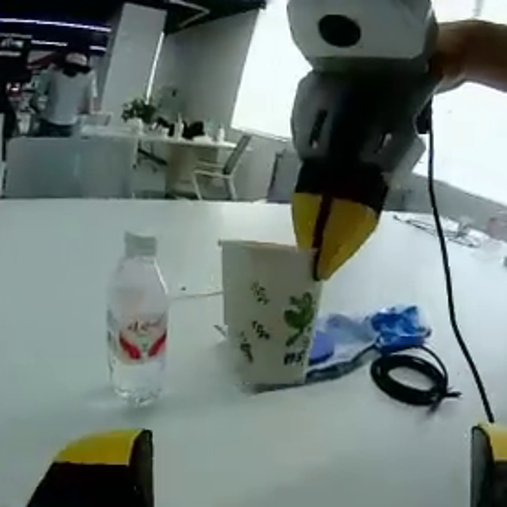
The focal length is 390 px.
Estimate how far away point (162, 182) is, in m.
4.571
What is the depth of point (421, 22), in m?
0.164
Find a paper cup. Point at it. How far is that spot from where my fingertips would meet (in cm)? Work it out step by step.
Where the fingertips would meet: pixel (304, 411), depth ≈ 12.4 cm
Paper cup: pixel (270, 289), depth ≈ 20.7 cm
Forward = object depth − fingertip depth = 20.7 − 12.4 = 8.3 cm
Right of the fingertips ≈ -1.9 cm
Down from the fingertips ≈ -3.6 cm
Straight-line distance = √(forward² + right² + down²) = √(8.3² + (-1.9)² + (-3.6)²) = 9.2 cm
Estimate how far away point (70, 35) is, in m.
4.579
